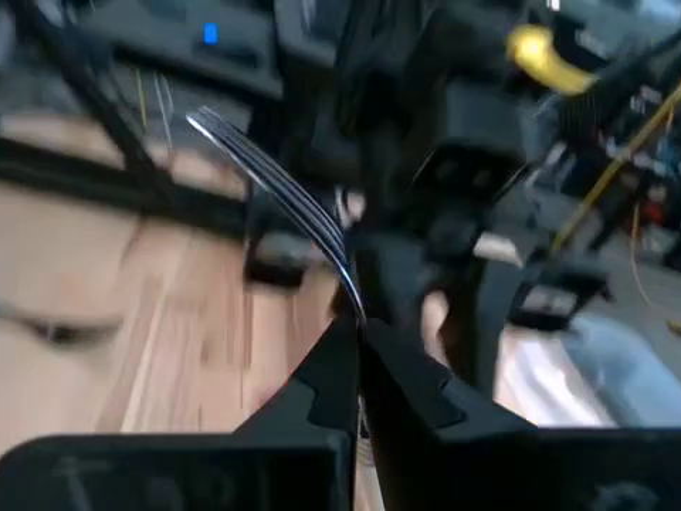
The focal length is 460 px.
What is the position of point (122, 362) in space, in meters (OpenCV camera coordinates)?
(-0.167, 0.082, 0.345)

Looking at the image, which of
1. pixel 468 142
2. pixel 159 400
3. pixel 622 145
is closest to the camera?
pixel 468 142

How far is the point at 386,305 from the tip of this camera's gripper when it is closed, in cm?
9.3

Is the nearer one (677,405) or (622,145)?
(677,405)

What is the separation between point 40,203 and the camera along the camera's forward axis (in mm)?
449

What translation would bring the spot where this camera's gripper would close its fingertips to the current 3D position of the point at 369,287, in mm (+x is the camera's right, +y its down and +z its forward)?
(8, -4, 100)

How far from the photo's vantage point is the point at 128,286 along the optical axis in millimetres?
409

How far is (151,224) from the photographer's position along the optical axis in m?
0.49

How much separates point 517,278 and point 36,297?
35.9cm

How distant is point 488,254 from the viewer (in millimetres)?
222

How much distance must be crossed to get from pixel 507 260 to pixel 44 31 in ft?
1.38

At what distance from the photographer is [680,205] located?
4.24 meters

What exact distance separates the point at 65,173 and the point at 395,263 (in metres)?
0.43

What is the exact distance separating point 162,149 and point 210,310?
31.3 centimetres

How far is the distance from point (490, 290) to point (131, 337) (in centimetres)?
28.8

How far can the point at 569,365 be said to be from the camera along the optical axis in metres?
0.57

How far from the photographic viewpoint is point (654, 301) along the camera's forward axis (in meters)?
3.30

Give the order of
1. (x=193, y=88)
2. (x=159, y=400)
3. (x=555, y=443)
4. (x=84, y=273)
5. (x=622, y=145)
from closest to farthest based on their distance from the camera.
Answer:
1. (x=555, y=443)
2. (x=159, y=400)
3. (x=84, y=273)
4. (x=193, y=88)
5. (x=622, y=145)

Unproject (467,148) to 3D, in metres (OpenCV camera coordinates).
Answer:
(0.055, -0.047, 0.203)

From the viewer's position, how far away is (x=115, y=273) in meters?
0.41

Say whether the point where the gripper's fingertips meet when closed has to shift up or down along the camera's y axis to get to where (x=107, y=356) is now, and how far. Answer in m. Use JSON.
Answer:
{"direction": "down", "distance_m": 0.059}

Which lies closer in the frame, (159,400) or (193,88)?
(159,400)

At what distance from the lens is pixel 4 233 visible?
40.1cm

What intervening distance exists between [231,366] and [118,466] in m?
0.36

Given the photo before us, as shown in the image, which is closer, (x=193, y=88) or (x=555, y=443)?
(x=555, y=443)

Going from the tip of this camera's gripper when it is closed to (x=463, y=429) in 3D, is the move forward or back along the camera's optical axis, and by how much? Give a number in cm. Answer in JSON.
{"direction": "back", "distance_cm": 5.1}

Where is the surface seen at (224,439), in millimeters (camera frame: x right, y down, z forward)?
(-9, 14, 34)
